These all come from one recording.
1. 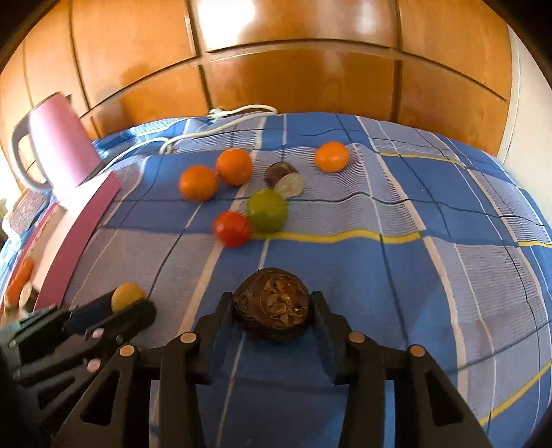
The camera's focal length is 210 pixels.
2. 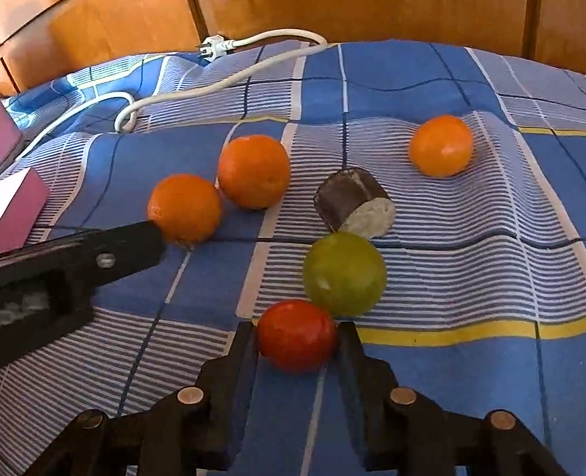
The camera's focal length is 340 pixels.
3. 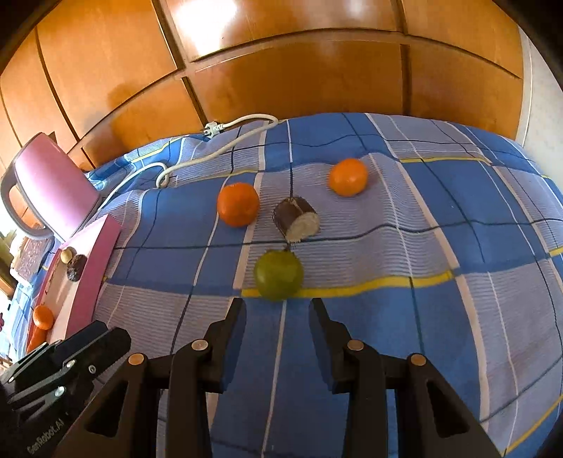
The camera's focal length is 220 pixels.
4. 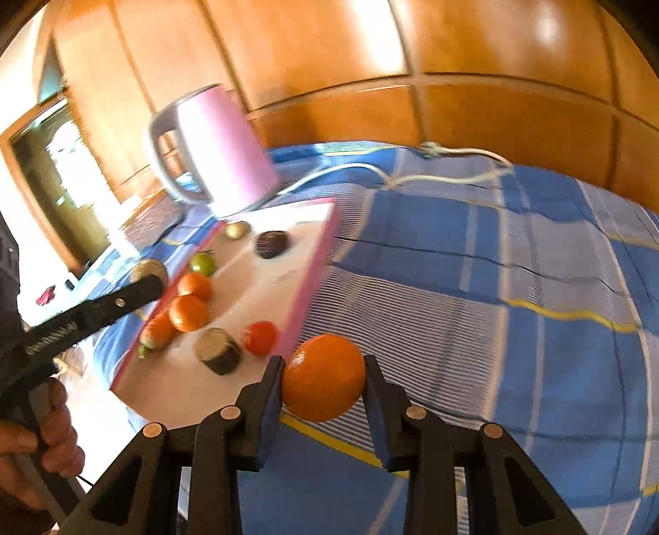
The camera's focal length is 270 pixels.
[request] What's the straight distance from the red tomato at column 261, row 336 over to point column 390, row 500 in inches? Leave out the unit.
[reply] 6.0
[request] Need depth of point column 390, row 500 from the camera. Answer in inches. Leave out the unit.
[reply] 4.2
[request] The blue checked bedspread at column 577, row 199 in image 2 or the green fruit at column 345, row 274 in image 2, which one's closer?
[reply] green fruit
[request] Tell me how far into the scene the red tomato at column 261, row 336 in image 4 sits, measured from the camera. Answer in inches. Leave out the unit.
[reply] 7.9
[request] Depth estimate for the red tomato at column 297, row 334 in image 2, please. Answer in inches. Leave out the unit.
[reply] 4.2
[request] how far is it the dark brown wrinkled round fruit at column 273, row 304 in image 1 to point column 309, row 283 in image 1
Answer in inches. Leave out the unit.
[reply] 1.6
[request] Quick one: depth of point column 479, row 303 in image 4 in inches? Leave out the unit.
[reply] 7.9
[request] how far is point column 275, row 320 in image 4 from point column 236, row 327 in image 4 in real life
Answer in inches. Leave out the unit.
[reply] 1.7
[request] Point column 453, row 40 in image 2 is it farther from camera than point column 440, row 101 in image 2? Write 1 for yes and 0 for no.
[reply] 1
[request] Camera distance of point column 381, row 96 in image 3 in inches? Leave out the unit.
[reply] 11.3
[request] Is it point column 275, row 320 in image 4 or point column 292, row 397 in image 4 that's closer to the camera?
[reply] point column 292, row 397 in image 4
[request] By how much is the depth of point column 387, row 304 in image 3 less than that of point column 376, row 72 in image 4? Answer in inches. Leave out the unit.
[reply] 9.8
